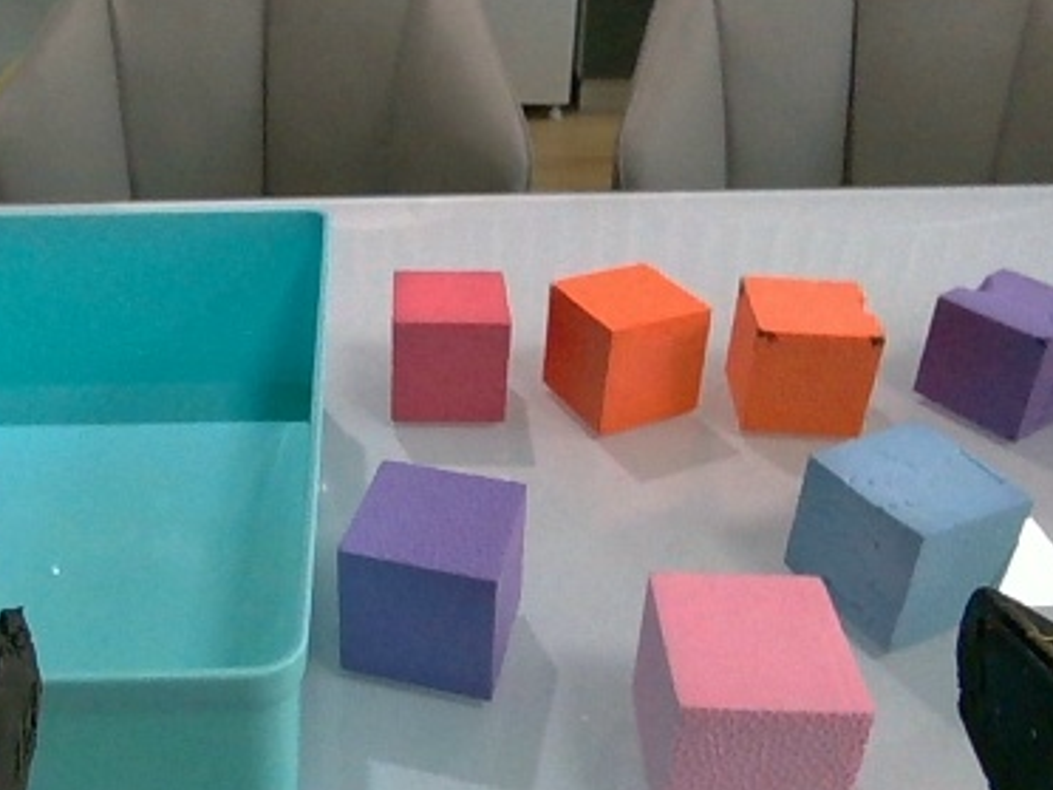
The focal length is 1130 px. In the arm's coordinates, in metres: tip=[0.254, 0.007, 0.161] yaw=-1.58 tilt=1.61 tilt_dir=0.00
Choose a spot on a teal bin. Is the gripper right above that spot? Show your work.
Teal bin: at (171, 777)
Where the gripper would land: below the picture
Error right in the picture ≈ -0.057 m
Error up in the picture ≈ 0.149 m
Picture right, in the arm's axes = (cos(yaw), sin(yaw)) = (cos(-1.58), sin(-1.58)) = (-0.009, -1.000)
Picture up, in the arm's axes = (-sin(yaw), cos(yaw)) = (1.000, -0.009)
Move = error right × picture right + error up × picture up = -0.057 × (-0.009, -1.000) + 0.149 × (1.000, -0.009) = (0.150, 0.056) m
New position = tip + move = (0.254, 0.007) + (0.150, 0.056) = (0.404, 0.063) m
Length of the move = √(0.150² + 0.056²) = 0.160 m
Lined up (within 0.02 m)? 0.160 ≥ 0.02, so no
